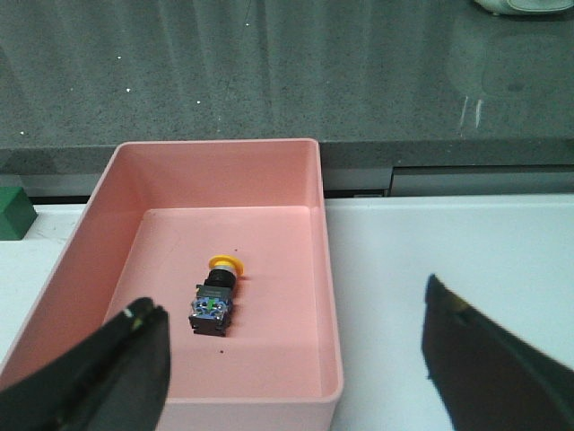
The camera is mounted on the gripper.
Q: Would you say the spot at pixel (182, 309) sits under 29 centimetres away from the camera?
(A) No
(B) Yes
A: A
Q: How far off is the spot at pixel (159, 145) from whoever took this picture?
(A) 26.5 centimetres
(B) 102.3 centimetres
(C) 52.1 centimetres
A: C
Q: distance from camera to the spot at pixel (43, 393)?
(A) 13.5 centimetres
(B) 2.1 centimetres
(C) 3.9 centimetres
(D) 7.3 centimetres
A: D
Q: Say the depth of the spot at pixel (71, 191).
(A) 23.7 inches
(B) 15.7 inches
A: A
